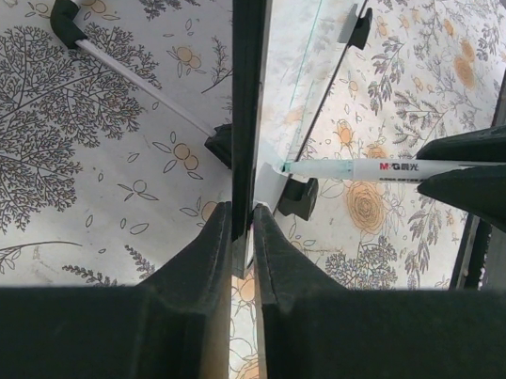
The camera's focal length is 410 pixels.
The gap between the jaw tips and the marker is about 2.4 inches.
